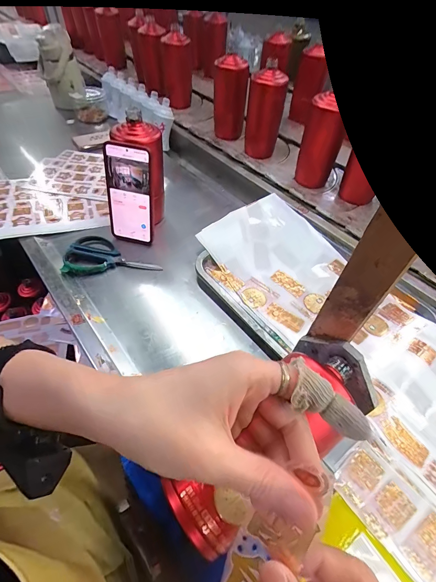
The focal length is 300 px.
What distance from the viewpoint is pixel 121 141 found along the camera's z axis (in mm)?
480

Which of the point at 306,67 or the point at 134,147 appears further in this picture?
the point at 306,67

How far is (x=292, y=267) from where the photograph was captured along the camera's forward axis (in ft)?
1.805

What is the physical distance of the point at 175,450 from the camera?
6.08 inches

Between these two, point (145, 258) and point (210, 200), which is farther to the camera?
point (210, 200)

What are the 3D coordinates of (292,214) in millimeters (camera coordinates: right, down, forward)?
(149, -152, 593)

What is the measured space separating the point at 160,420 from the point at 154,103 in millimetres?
955

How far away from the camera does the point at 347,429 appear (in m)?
0.179

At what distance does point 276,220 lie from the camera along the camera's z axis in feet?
1.937

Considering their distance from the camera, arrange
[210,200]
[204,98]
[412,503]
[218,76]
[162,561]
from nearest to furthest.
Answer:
[162,561] → [412,503] → [210,200] → [218,76] → [204,98]

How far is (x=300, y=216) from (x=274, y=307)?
0.705ft

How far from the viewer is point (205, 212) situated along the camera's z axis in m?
0.658

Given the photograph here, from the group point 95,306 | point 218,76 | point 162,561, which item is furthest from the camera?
point 218,76

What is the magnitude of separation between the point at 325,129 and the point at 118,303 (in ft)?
1.804

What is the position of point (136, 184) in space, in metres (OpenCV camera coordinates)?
(-0.137, -0.179, 0.499)

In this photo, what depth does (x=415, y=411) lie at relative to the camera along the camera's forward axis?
382mm

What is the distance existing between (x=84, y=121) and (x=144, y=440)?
1.084 m

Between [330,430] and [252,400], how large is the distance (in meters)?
0.121

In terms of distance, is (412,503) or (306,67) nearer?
(412,503)

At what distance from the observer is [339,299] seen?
284mm

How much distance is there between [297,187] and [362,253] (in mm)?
497

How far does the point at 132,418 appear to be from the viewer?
0.154 meters

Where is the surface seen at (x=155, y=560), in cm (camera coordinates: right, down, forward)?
(-5.6, 24.2, 26.7)
